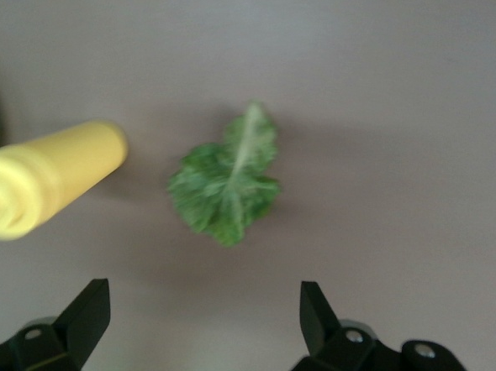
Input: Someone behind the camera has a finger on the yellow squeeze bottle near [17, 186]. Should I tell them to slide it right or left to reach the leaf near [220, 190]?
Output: Right
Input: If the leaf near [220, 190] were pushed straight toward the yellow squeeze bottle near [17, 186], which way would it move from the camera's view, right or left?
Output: Left
